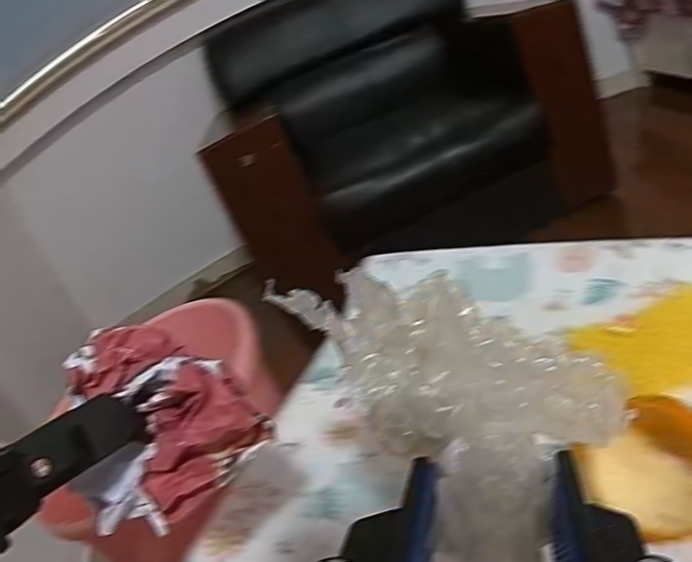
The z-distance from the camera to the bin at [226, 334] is 42.6 cm.
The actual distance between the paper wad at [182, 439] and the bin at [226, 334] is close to 26.4 cm.
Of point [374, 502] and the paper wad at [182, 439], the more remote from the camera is point [374, 502].
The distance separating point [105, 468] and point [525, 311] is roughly 24.0 cm.
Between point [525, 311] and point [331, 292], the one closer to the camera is point [525, 311].
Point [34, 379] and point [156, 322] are 127.8 cm apart.
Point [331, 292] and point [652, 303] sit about 101.8 cm from each other.
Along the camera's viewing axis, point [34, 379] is 143.4 cm out.
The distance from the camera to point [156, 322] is 46.5 cm.
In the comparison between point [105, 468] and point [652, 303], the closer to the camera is point [105, 468].
